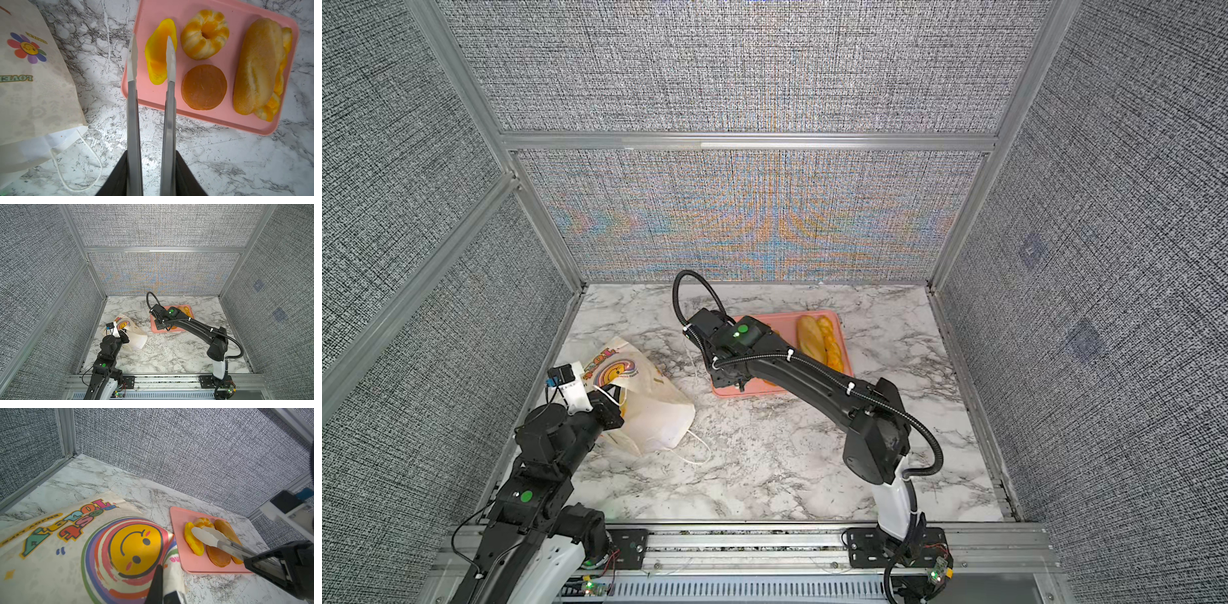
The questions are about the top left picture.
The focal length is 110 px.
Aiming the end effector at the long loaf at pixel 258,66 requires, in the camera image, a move up.
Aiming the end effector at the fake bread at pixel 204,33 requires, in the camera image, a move up.
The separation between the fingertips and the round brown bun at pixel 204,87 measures 6.6 in.
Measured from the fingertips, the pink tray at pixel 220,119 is 9.4 in away.
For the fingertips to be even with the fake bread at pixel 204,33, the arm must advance 7.7 in.
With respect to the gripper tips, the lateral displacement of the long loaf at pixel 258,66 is 8.5 in right.
